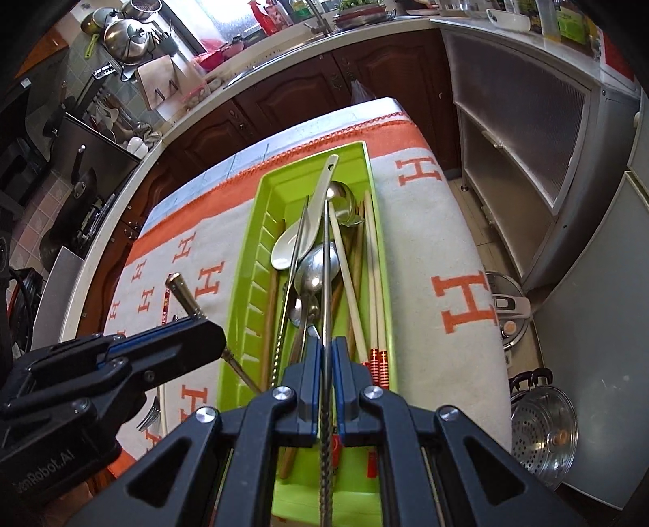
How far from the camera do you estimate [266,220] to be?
238 mm

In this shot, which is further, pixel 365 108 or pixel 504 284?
pixel 504 284

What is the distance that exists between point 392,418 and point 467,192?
1113 millimetres

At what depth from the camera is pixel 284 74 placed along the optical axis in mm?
594

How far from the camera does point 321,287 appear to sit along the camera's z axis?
0.189 m

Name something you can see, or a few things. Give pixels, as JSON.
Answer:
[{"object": "thin steel chopstick", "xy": [325, 259]}]

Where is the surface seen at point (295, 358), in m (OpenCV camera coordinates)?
(-0.022, 0.058, 0.174)

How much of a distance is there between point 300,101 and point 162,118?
67.1 cm

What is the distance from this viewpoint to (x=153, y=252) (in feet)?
1.328

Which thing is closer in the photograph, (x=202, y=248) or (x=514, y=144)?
(x=202, y=248)

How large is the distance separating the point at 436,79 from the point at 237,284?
36.49 inches

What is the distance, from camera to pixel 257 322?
0.194 m

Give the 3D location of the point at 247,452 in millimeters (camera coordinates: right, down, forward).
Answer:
(-20, 45, 51)

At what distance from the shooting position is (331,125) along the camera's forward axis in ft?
1.157

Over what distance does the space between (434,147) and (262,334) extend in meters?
1.001

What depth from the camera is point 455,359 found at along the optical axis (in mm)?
140

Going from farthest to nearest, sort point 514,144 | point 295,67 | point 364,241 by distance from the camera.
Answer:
point 295,67
point 514,144
point 364,241

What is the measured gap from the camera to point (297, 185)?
25.7 centimetres
